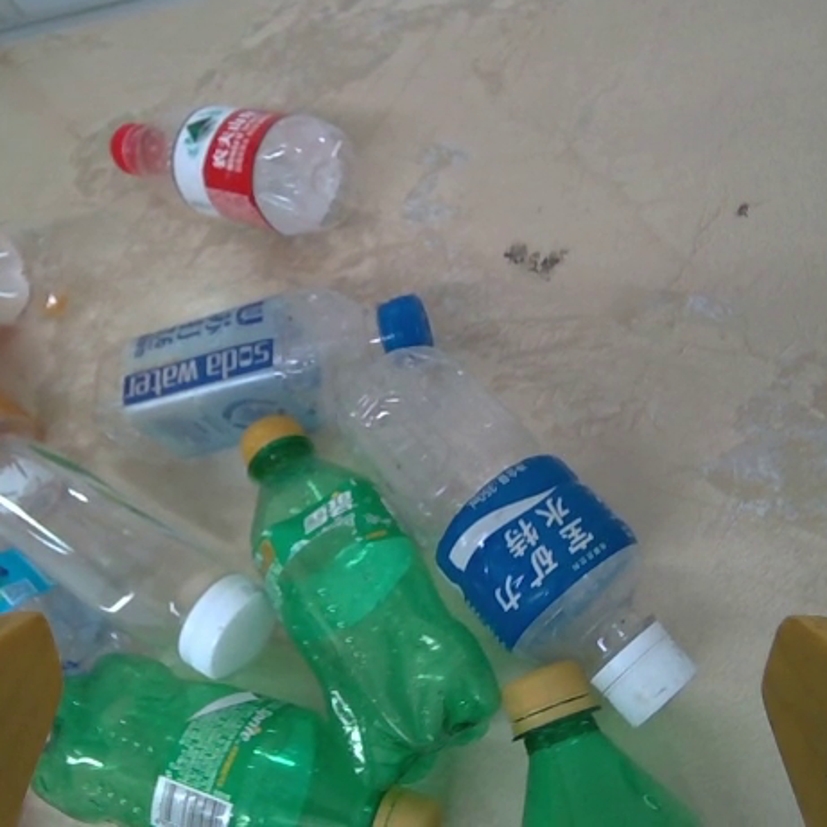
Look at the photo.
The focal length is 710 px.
- For someone standing opposite the camera and facing it, is the blue label at x=535, y=530 to their right or left of the green bottle at x=406, y=679?
- left
- If a rail moved the gripper sideways until it reached the yellow cap at x=549, y=693, would it carry the gripper right or left in the camera image?
- right
- If you edit the photo so the white cap at x=637, y=682 and the green bottle at x=406, y=679 trade places, would the white cap at x=637, y=682 then be on the right or left of the green bottle at x=406, y=679?
- left
